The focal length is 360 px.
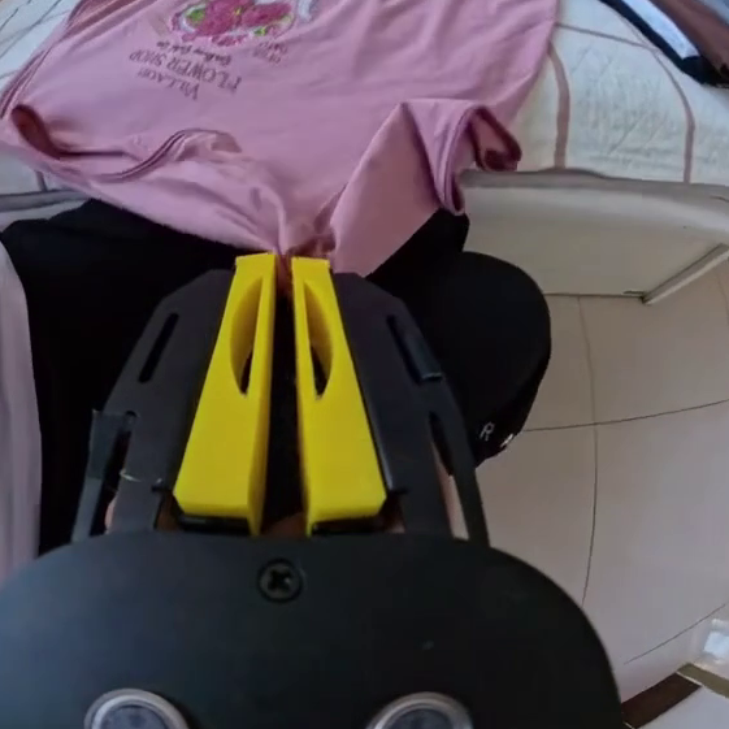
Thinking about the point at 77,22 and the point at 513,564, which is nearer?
the point at 513,564

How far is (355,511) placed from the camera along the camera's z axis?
0.216 feet

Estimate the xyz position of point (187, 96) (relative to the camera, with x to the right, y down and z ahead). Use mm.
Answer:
(-154, -245, 248)

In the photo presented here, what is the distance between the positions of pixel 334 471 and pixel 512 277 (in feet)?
0.854

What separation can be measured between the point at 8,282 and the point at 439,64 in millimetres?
430

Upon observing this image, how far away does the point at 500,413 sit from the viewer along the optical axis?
285mm

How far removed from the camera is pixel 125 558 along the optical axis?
0.045m

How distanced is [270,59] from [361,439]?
348 mm

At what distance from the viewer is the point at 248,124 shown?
25.0 centimetres

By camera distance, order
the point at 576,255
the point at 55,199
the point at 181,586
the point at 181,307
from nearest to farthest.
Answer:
1. the point at 181,586
2. the point at 181,307
3. the point at 55,199
4. the point at 576,255

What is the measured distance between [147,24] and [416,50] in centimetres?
31.4

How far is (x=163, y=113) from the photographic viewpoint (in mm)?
247

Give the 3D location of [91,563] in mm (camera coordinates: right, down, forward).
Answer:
(-40, 33, 42)

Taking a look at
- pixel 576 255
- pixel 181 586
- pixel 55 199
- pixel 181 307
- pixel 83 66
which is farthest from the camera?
pixel 576 255

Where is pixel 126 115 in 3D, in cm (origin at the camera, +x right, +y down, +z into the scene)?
(-22.0, -23.7, 24.3)

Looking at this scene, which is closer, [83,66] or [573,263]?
[83,66]

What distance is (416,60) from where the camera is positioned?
0.858ft

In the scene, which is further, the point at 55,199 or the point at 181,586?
the point at 55,199

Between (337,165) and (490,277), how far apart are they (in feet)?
0.478

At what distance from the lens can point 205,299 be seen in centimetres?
9.2

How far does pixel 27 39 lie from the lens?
0.859ft

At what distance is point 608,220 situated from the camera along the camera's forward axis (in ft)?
1.286

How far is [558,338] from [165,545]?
0.993 meters
